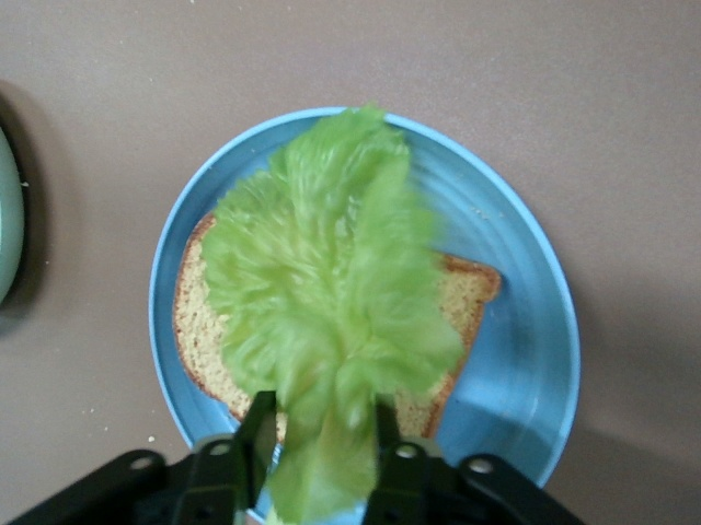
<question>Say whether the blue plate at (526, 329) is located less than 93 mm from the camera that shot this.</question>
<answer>no</answer>
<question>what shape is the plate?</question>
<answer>round</answer>
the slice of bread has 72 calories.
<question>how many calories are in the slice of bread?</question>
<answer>the slice of bread has 72 calories.</answer>
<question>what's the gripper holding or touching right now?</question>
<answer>it looks like it has the lower end of a lettuce leaf between its fingers.</answer>
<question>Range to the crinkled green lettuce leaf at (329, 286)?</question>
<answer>About 156 mm.</answer>
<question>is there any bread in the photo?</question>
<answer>yes, there's a slice of bread on the plate.</answer>
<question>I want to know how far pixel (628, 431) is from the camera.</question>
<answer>Pixel (628, 431) sits about 164 mm away.</answer>
